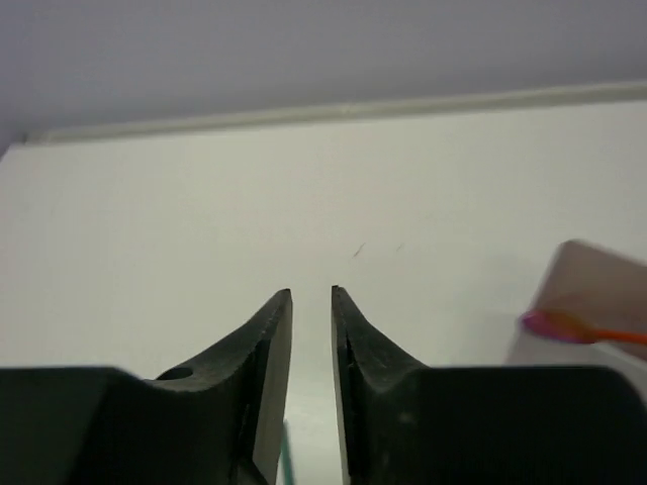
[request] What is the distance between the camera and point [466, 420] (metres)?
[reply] 0.030 metres.
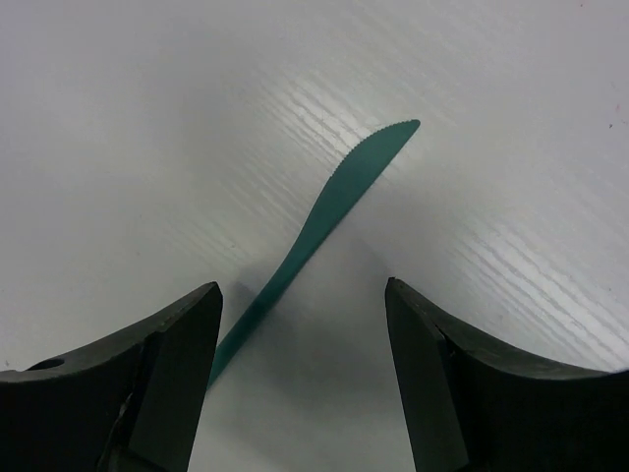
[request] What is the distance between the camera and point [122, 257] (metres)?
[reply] 0.171 metres.
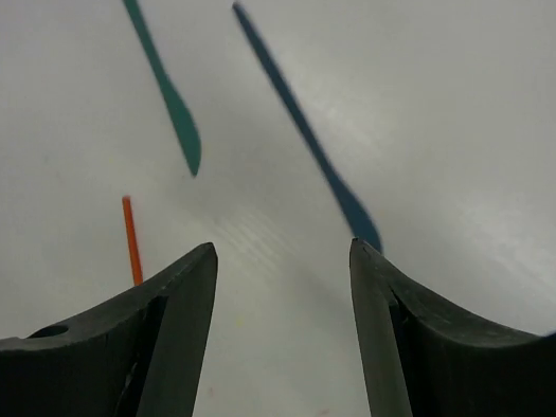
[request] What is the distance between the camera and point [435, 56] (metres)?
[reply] 0.231 metres.
